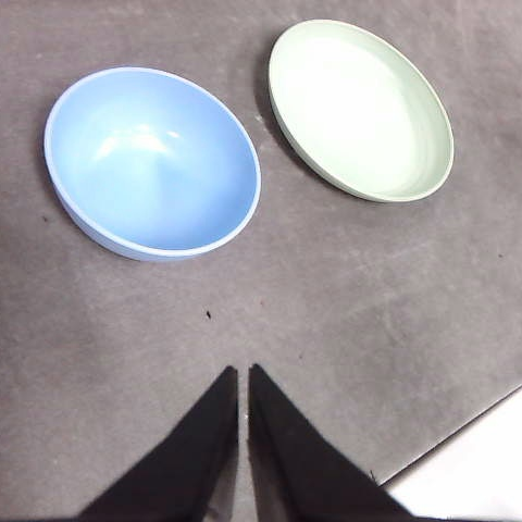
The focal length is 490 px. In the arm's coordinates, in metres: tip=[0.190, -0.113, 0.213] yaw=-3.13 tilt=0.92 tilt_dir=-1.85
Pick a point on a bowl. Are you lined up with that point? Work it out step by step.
Bowl: pixel (151, 162)
Going straight down, the gripper lands at: (127, 469)
Gap right in the picture ≈ -0.010 m (measured in the arm's xy plane; from this camera angle, the point appears right of the landing spot)
Gap up in the picture ≈ 0.203 m
Picture right, in the arm's axes = (cos(yaw), sin(yaw)) = (cos(-3.13), sin(-3.13)) = (-1.000, -0.012)
Picture up, in the arm's axes = (-sin(yaw), cos(yaw)) = (0.012, -1.000)
Move = gap right * picture right + gap up * picture up = -0.010 * (-1.000, -0.012) + 0.203 * (0.012, -1.000) = (0.012, -0.203) m
New position = tip + move = (0.190, -0.113) + (0.012, -0.203) = (0.202, -0.316) m
Distance to move = sqrt(0.012^2 + (-0.203)^2) = 0.203 m
Lined up (within 0.02 m)? 0.203 >= 0.02, so no
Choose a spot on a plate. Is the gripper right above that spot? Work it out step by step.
Plate: pixel (361, 109)
Going straight down, the gripper lands at: (127, 469)
Gap right in the picture ≈ 0.190 m
Gap up in the picture ≈ 0.336 m
Picture right, in the arm's axes = (cos(yaw), sin(yaw)) = (cos(-3.13), sin(-3.13)) = (-1.000, -0.012)
Picture up, in the arm's axes = (-sin(yaw), cos(yaw)) = (0.012, -1.000)
Move = gap right * picture right + gap up * picture up = 0.190 * (-1.000, -0.012) + 0.336 * (0.012, -1.000) = (-0.186, -0.338) m
New position = tip + move = (0.190, -0.113) + (-0.186, -0.338) = (0.004, -0.451) m
Distance to move = sqrt((-0.186)^2 + (-0.338)^2) = 0.386 m
Lined up (within 0.02 m)? 0.386 >= 0.02, so no
